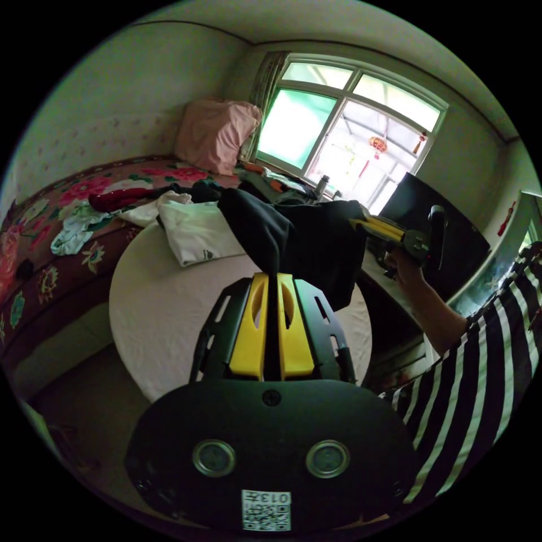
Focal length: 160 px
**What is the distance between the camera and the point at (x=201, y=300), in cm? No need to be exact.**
Around 45 cm

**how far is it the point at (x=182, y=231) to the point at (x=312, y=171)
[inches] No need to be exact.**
Around 78 in

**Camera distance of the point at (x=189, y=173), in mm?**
Around 1411 mm

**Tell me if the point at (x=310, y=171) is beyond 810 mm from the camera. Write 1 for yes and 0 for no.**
1

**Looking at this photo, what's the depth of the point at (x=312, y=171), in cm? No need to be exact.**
Around 181 cm

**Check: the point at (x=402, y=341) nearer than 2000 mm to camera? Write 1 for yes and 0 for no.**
1

